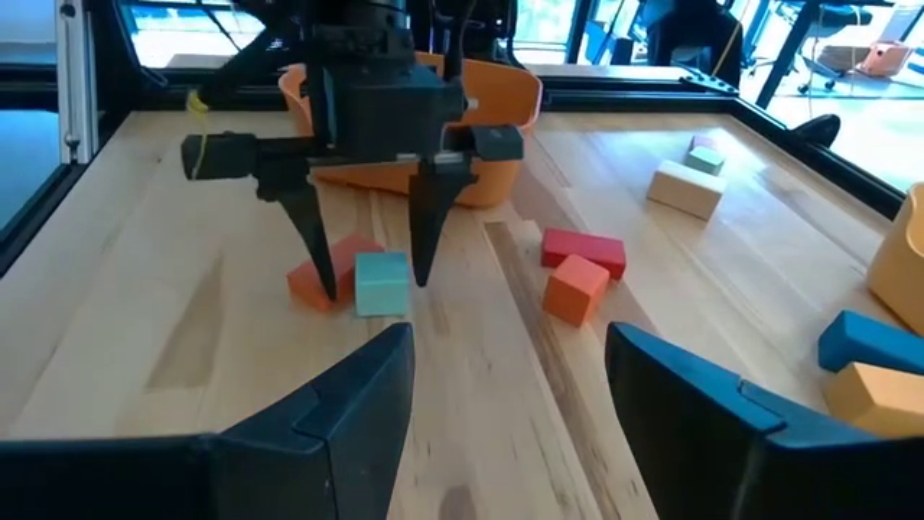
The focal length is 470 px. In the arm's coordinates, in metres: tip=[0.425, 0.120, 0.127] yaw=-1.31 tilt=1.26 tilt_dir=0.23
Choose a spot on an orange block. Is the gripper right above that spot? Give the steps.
Orange block: at (575, 288)
Going straight down, the gripper lands: below the picture
Error right in the picture ≈ 0.062 m
Error up in the picture ≈ 0.143 m
Picture right, in the arm's axes = (cos(yaw), sin(yaw)) = (cos(-1.31), sin(-1.31)) = (0.258, -0.966)
Picture up, in the arm's axes = (-sin(yaw), cos(yaw)) = (0.966, 0.258)
Move = error right * picture right + error up * picture up = 0.062 * (0.258, -0.966) + 0.143 * (0.966, 0.258) = (0.154, -0.023) m
Target = tip + move = (0.425, 0.120) + (0.154, -0.023) = (0.579, 0.097) m
Length of the move = sqrt(0.154^2 + (-0.023)^2) = 0.156 m
Lined up (within 0.02 m)? 0.156 >= 0.02, so no
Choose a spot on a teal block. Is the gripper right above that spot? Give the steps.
Teal block: at (383, 272)
Going straight down, the gripper lands: below the picture
Error right in the picture ≈ -0.056 m
Error up in the picture ≈ 0.143 m
Picture right, in the arm's axes = (cos(yaw), sin(yaw)) = (cos(-1.31), sin(-1.31)) = (0.258, -0.966)
Picture up, in the arm's axes = (-sin(yaw), cos(yaw)) = (0.966, 0.258)
Move = error right * picture right + error up * picture up = -0.056 * (0.258, -0.966) + 0.143 * (0.966, 0.258) = (0.124, 0.091) m
Target = tip + move = (0.425, 0.120) + (0.124, 0.091) = (0.549, 0.211) m
Length of the move = sqrt(0.124^2 + 0.091^2) = 0.154 m
Lined up (within 0.02 m)? 0.154 >= 0.02, so no
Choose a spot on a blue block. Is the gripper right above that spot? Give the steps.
Blue block: at (861, 340)
Going straight down, the gripper lands: below the picture
Error right in the picture ≈ 0.234 m
Error up in the picture ≈ 0.116 m
Picture right, in the arm's axes = (cos(yaw), sin(yaw)) = (cos(-1.31), sin(-1.31)) = (0.258, -0.966)
Picture up, in the arm's axes = (-sin(yaw), cos(yaw)) = (0.966, 0.258)
Move = error right * picture right + error up * picture up = 0.234 * (0.258, -0.966) + 0.116 * (0.966, 0.258) = (0.172, -0.196) m
Target = tip + move = (0.425, 0.120) + (0.172, -0.196) = (0.597, -0.076) m
Length of the move = sqrt(0.172^2 + (-0.196)^2) = 0.261 m
Lined up (within 0.02 m)? 0.261 >= 0.02, so no
